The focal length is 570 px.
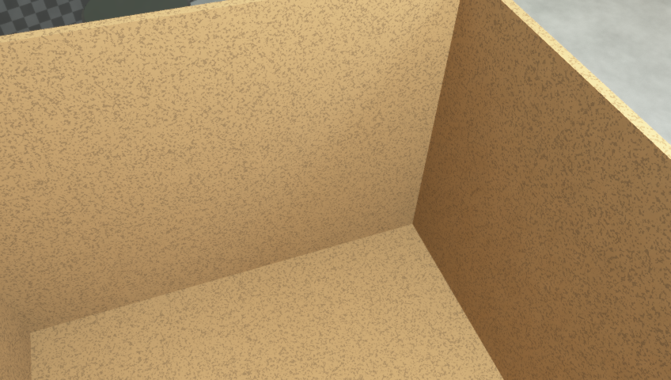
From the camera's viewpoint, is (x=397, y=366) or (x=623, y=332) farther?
(x=397, y=366)

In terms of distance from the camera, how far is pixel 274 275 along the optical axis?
0.425 metres

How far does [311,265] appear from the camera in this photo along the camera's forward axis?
16.99 inches

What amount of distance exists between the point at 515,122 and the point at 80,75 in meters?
0.215

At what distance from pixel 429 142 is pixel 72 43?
0.233 metres

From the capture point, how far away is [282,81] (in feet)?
1.019

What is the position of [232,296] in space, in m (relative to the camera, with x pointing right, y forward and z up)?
(-0.075, 0.411, -0.077)

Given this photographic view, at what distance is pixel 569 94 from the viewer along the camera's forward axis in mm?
250

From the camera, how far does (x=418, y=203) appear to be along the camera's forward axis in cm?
44.0

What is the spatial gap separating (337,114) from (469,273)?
0.467 feet

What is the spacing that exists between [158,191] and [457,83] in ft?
0.620

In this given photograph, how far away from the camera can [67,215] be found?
325mm

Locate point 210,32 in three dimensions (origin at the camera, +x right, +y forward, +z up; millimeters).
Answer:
(-60, 274, 76)

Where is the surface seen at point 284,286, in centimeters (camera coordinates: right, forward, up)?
(-3.8, 41.8, -7.1)

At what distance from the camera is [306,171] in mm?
370

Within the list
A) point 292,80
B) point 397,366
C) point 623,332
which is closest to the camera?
point 623,332

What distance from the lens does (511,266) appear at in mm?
331

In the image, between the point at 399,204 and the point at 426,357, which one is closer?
the point at 426,357

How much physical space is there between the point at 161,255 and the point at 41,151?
0.115 meters

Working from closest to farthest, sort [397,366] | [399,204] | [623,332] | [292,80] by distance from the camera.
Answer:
[623,332], [292,80], [397,366], [399,204]

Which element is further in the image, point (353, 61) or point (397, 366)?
point (397, 366)

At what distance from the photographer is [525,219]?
12.03 inches

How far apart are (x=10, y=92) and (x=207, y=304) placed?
202 mm
